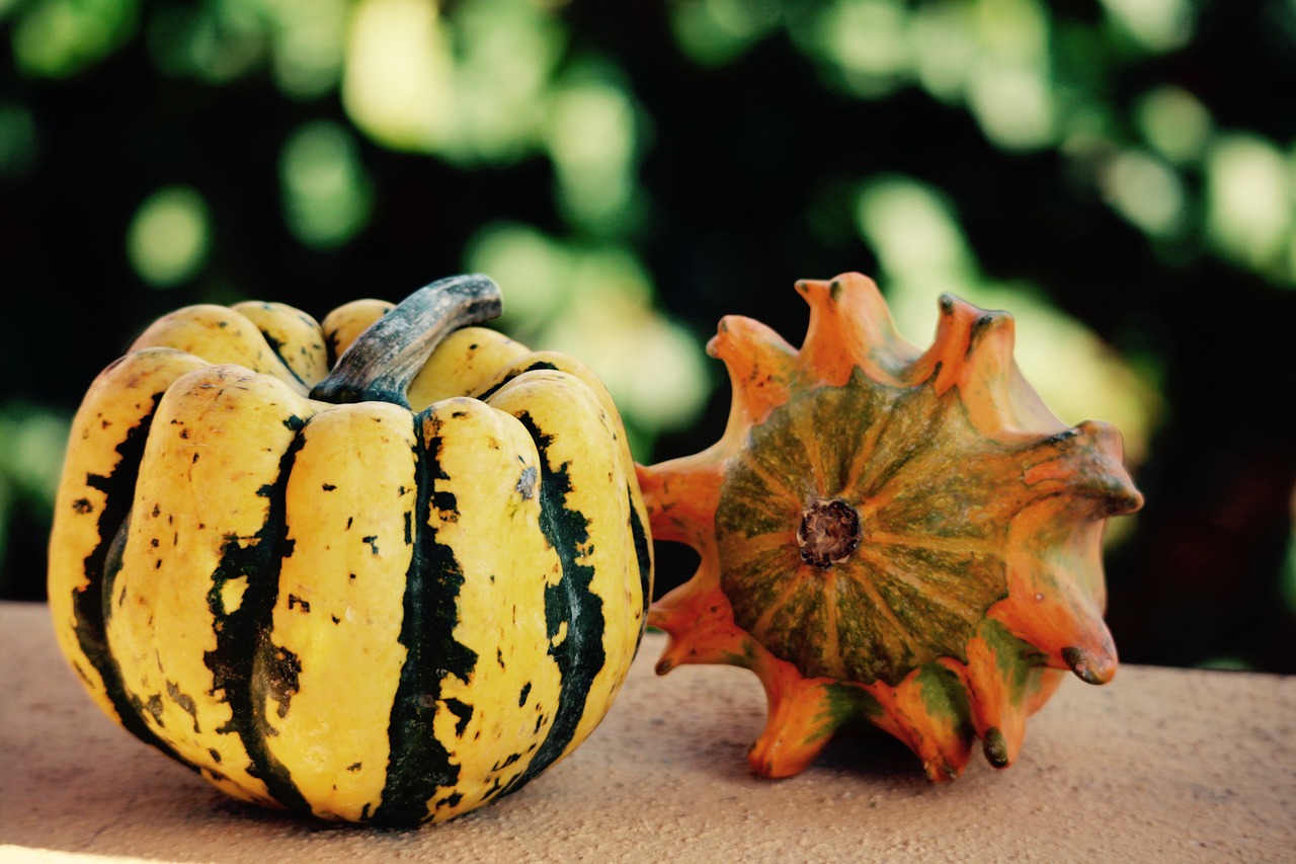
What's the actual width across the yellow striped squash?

Around 114 millimetres

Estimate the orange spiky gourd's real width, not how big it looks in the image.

Around 107 millimetres

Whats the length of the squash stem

Around 44 millimetres

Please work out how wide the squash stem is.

Around 13 millimetres

